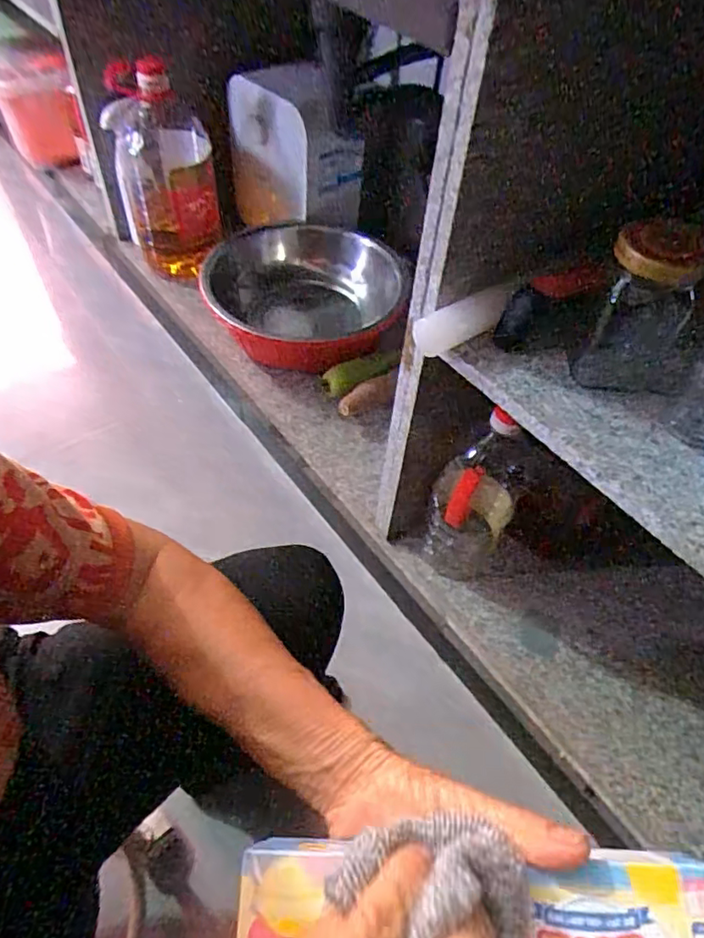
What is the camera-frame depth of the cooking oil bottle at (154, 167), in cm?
105.0
